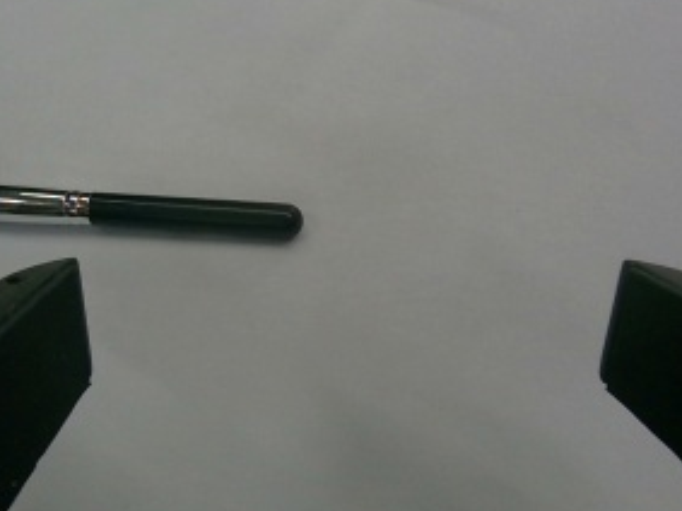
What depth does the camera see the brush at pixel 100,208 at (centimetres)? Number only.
17

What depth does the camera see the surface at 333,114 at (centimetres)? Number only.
21

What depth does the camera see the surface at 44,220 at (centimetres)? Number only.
18

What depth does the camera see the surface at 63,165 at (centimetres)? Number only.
20

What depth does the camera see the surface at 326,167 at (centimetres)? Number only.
20

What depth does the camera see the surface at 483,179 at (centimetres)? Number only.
20

